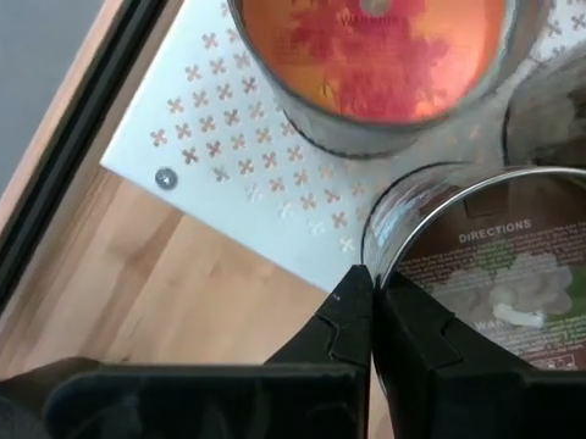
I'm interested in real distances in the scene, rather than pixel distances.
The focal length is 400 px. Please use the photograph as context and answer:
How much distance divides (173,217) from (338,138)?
244 millimetres

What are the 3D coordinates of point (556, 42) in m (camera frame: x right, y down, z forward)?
(0.111, -0.075, 0.156)

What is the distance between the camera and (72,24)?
1.067 meters

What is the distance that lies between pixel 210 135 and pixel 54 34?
115.2cm

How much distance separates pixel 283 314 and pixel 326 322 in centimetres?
27.2

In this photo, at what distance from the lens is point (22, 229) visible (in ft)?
1.151

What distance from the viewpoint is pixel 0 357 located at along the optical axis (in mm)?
371

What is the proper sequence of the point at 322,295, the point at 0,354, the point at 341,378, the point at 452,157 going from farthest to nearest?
the point at 0,354 > the point at 322,295 > the point at 452,157 > the point at 341,378

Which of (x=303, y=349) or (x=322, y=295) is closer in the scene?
(x=303, y=349)

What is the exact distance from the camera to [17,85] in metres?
1.110

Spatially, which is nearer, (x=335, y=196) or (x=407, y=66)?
(x=407, y=66)

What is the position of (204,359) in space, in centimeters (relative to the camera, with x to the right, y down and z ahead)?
(-7.5, 12.0, 34.7)

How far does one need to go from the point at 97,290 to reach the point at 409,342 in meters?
0.345

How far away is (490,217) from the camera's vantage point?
0.112 meters

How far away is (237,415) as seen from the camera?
3.6cm

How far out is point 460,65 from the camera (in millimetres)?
97

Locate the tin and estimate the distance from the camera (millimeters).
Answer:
(528, 268), 113 millimeters

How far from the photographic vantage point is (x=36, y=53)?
109.6cm
